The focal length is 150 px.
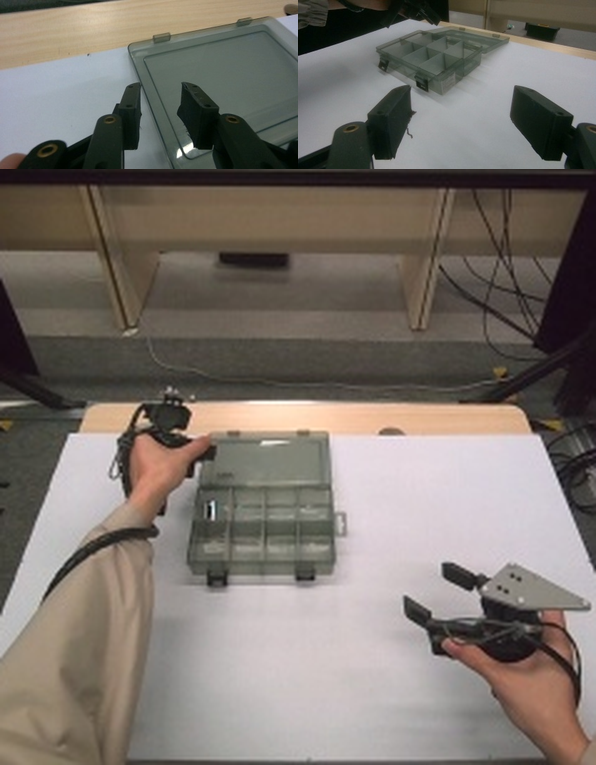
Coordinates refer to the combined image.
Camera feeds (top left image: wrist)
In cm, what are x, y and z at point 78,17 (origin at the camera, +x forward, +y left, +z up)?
(20.4, 9.5, 9.0)

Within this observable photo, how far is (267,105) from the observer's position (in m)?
0.16

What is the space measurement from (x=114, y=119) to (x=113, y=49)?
115 mm

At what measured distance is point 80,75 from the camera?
0.15 m

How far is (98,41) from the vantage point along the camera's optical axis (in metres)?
0.19

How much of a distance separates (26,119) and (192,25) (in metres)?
0.23

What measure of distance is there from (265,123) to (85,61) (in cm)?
19.7

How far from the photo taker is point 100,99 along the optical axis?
145 millimetres

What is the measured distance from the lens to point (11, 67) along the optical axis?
16.7 centimetres

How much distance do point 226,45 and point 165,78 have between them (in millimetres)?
93

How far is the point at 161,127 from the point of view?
139 millimetres

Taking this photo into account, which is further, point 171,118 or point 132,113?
point 171,118

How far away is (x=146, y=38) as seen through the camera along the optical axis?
8.07 inches

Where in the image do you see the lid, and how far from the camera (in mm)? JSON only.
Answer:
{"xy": [225, 76], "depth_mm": 171}

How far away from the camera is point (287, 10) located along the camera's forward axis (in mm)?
262

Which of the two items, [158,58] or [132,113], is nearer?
[132,113]

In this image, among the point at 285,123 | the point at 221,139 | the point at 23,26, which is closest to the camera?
the point at 221,139

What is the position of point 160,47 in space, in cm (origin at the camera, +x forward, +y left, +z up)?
(17.1, -1.2, 4.2)
